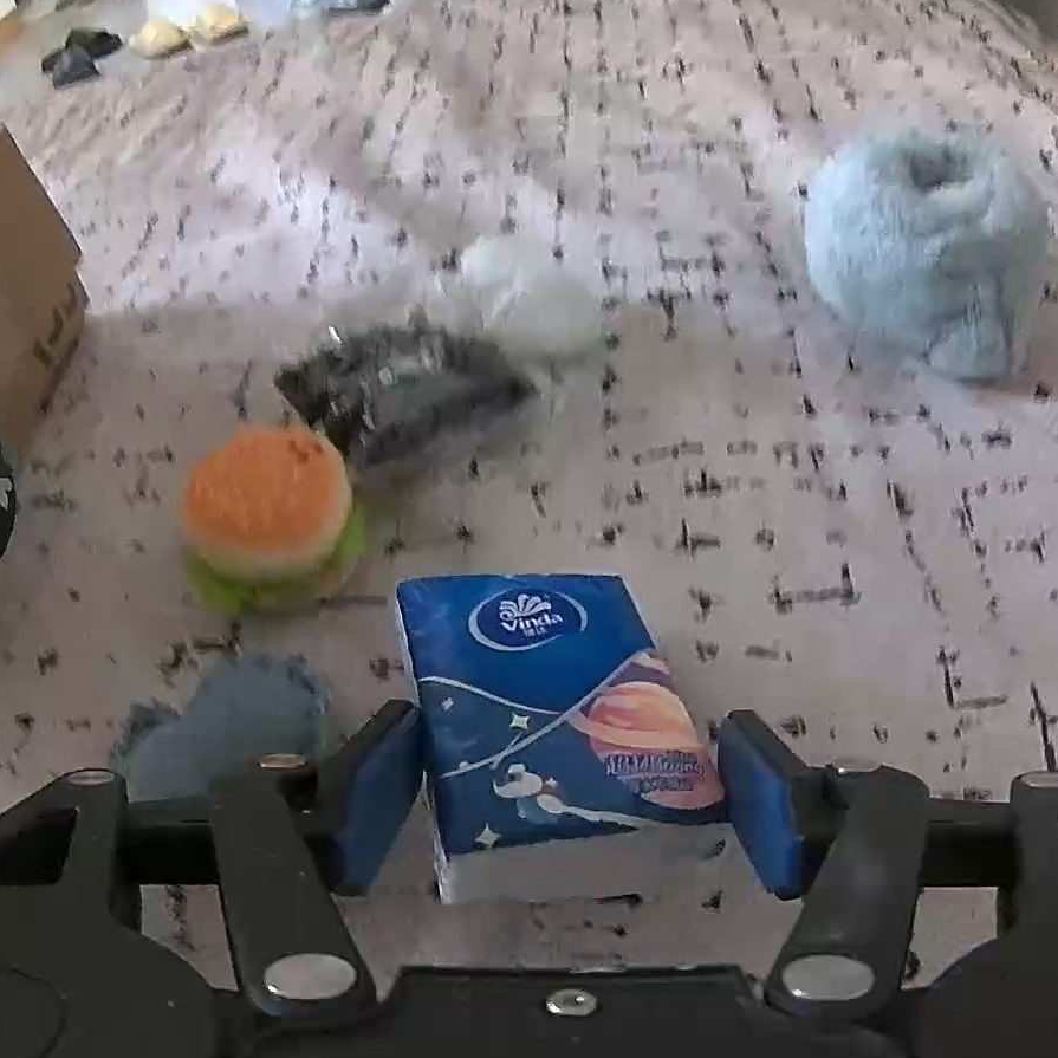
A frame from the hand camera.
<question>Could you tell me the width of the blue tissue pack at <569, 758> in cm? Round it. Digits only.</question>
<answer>4</answer>
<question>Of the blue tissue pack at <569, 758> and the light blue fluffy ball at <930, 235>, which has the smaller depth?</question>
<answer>blue tissue pack</answer>
